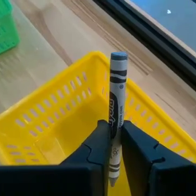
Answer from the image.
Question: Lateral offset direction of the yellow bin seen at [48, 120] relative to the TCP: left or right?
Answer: left

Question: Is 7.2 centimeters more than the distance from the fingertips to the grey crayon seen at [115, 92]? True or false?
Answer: true

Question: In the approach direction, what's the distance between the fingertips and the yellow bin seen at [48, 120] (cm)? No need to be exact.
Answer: 6 centimeters

